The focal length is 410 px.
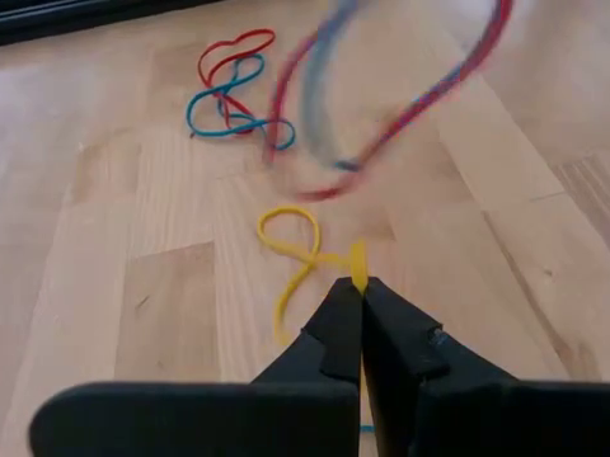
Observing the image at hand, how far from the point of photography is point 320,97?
11.17 inches

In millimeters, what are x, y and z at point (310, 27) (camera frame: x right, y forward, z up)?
(5, 341, 167)

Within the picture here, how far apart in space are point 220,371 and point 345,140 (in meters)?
0.152

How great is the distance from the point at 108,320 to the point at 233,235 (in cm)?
7.3

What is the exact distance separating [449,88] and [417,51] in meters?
0.049

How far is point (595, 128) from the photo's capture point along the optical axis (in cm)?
23.1

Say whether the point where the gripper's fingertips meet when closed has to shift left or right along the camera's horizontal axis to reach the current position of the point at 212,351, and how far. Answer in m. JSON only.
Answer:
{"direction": "left", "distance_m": 0.055}

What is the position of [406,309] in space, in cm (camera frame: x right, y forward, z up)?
(2.1, 8.5, -1.7)

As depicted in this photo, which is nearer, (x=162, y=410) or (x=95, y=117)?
(x=162, y=410)

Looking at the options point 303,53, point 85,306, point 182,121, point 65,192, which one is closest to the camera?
point 85,306

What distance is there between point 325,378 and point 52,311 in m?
0.200

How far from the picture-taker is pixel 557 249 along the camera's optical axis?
0.621ft

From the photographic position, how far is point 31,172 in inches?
10.98

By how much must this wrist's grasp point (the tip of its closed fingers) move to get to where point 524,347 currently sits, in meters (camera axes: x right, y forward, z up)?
(0.076, 0.056, -0.029)

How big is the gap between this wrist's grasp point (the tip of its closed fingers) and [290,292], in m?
0.091

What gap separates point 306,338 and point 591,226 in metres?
0.187

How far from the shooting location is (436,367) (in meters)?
0.061

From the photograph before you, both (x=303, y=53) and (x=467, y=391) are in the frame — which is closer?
(x=467, y=391)

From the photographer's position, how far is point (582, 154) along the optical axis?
8.73 inches

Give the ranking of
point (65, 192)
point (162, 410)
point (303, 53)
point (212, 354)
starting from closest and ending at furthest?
point (162, 410), point (212, 354), point (65, 192), point (303, 53)

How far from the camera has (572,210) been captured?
0.660ft

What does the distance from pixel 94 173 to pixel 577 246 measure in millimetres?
280

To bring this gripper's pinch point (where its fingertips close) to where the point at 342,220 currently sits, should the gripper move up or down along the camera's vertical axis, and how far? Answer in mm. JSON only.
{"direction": "up", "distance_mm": 25}

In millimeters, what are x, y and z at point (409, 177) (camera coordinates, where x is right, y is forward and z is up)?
(59, 230, 29)

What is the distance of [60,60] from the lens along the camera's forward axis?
364 millimetres

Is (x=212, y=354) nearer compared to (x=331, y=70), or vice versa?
(x=212, y=354)

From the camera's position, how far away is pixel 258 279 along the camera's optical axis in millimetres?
204
